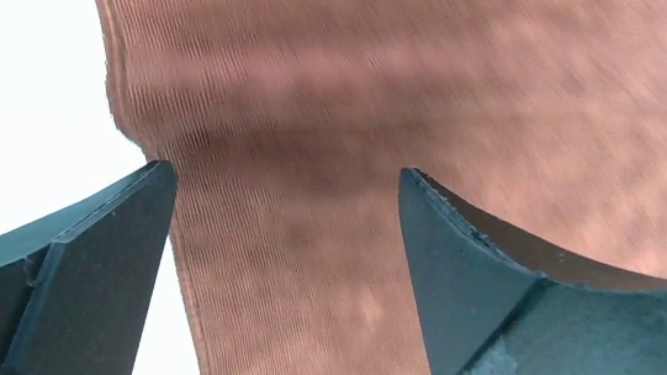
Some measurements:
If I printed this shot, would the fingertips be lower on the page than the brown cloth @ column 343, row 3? Yes.
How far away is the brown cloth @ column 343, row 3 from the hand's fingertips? 58mm.
